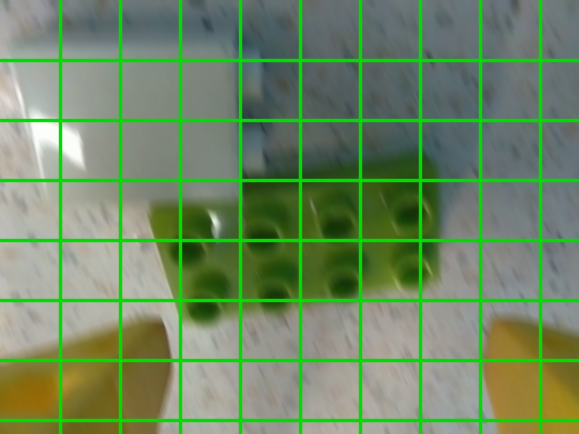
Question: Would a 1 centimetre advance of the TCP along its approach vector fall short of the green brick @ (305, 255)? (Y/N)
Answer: Y.

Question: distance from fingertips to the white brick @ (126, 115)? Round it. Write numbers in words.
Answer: Six centimetres.

